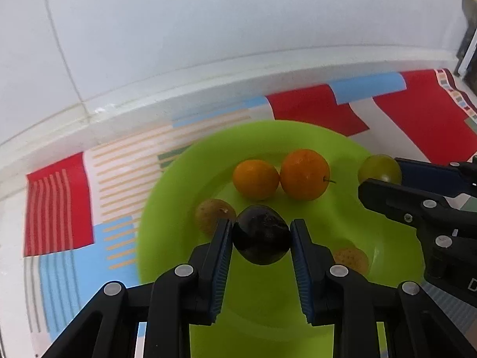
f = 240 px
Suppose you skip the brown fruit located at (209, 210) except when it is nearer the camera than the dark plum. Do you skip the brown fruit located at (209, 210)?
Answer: yes
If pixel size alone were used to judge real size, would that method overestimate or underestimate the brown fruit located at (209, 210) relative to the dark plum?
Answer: underestimate
